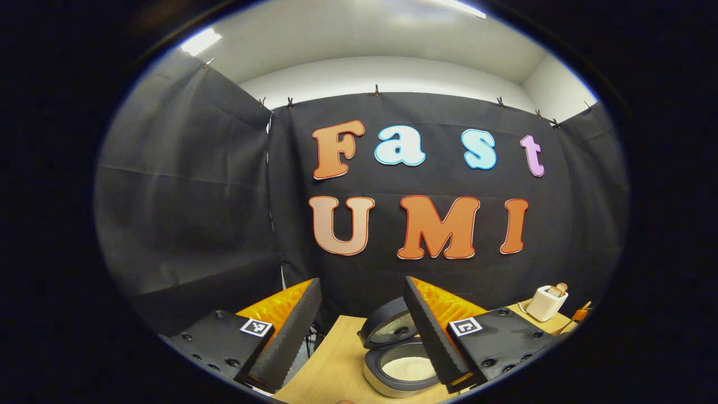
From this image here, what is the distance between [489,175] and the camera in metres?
0.662

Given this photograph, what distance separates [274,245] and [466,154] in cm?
110.0

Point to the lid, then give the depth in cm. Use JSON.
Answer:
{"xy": [390, 331], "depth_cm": 33.2}

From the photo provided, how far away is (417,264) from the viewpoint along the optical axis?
0.720 meters

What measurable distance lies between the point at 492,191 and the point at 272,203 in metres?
1.101

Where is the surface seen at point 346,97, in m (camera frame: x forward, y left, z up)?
(0.837, 0.075, 0.671)

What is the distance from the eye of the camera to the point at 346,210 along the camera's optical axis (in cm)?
79.8

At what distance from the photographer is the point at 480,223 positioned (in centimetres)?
66.1

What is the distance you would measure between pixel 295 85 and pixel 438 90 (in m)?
0.901

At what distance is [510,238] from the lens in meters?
0.615

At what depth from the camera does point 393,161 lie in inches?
30.15

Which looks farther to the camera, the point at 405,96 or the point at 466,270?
the point at 405,96

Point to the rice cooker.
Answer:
[401,367]

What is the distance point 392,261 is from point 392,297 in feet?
0.723

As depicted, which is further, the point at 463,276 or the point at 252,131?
the point at 252,131

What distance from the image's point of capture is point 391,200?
755mm

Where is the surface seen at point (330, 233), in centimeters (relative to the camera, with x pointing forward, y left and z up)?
(82.1, 13.7, -15.9)

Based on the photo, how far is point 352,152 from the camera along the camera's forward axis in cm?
80.6

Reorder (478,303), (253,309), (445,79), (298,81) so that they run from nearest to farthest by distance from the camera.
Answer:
1. (253,309)
2. (478,303)
3. (445,79)
4. (298,81)
